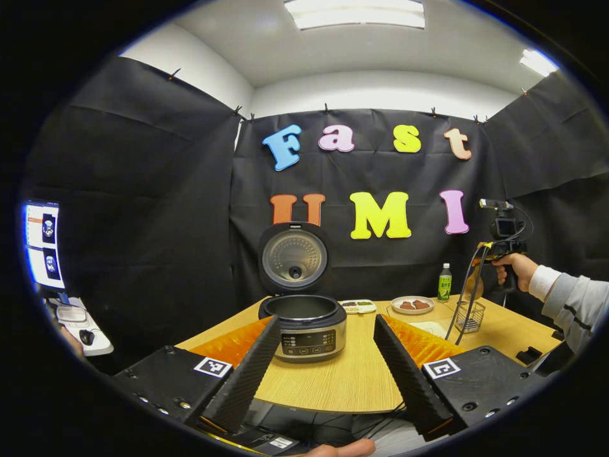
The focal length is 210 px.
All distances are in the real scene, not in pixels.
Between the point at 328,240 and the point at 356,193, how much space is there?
2.107 ft

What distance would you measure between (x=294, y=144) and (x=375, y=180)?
0.59 m

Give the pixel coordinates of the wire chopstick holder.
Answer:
[474, 315]

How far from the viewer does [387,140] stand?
1111 millimetres

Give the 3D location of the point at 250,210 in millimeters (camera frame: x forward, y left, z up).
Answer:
(1211, 336, 125)

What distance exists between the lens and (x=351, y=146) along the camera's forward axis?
3.799 feet

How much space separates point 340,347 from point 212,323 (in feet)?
3.00

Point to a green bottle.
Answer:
(443,282)

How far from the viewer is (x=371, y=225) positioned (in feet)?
3.59

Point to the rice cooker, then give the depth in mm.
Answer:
(305, 327), 392 mm

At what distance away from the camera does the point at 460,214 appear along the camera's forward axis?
92.0 centimetres

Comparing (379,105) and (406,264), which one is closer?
(406,264)

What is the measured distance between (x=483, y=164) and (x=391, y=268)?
103.1 centimetres

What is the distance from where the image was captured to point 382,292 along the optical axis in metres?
1.02

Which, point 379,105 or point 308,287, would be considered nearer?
point 308,287

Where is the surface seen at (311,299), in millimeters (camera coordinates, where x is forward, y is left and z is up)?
(574, -17, -241)

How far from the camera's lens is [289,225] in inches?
22.67

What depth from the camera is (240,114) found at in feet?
4.02

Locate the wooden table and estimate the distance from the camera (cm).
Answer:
(349, 381), 31.6 cm

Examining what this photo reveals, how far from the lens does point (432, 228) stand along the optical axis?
0.98m

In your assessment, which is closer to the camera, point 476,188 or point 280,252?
point 280,252
